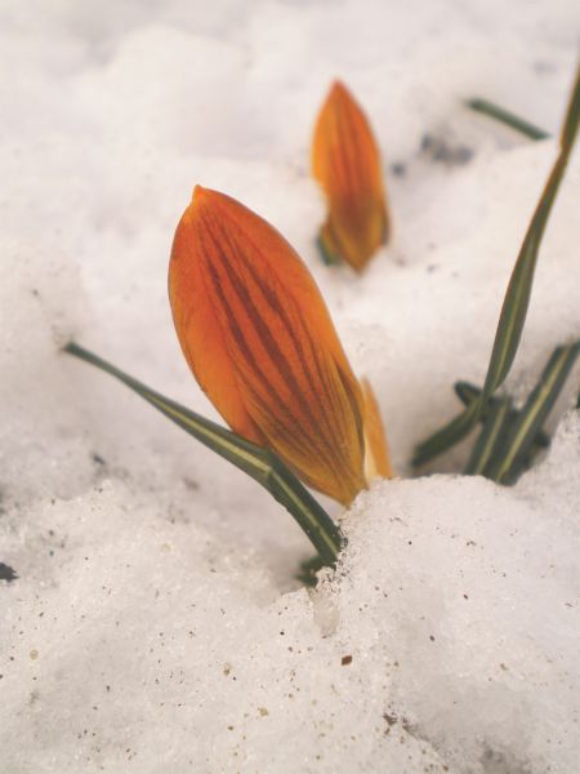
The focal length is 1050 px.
(1) Depth reading at the orange petal near column 264, row 343?
Solution: About 0.106 m
(2) What does the orange petal near column 264, row 343 measure lengthwise?
Solution: About 0.034 m
(3) the orange petal near column 264, row 343 how wide
Solution: About 0.015 m
(4) Which lies at the greater depth: the second crocus bud near column 349, row 181 or the narrow grass-like leaf near column 240, row 458?
Solution: The second crocus bud
(5) Let's figure out how wide the narrow grass-like leaf near column 240, row 458 is.
Solution: About 0.003 m
